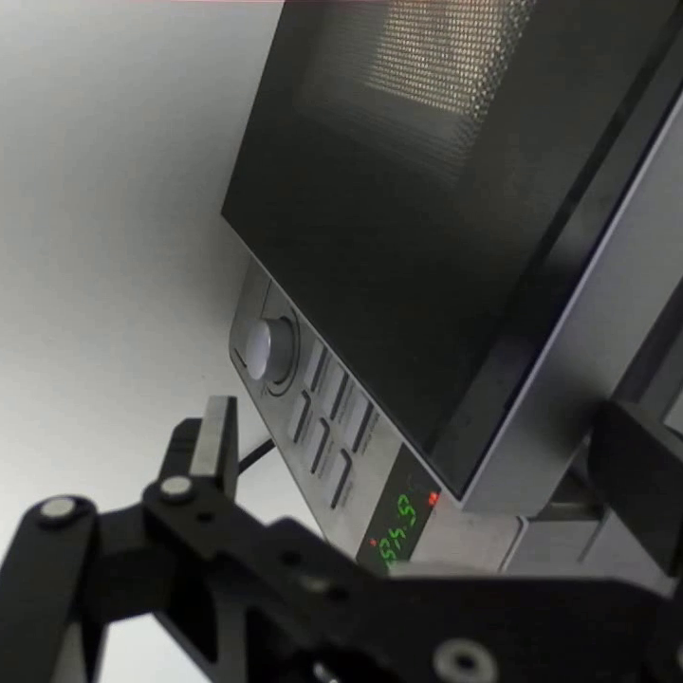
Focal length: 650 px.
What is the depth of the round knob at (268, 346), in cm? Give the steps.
Real size ~ 2.9 cm
Edges: (267, 379), (270, 318)
Size in pixels = sqrt((270 - 267)**2 + (379 - 318)**2) = 61 px
Distance from the camera = focal length * real size / size in pixels = 650 * 2.9 / 61 = 30.9 cm
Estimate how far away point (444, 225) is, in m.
0.184
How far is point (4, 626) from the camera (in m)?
0.082
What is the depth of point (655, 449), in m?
0.133
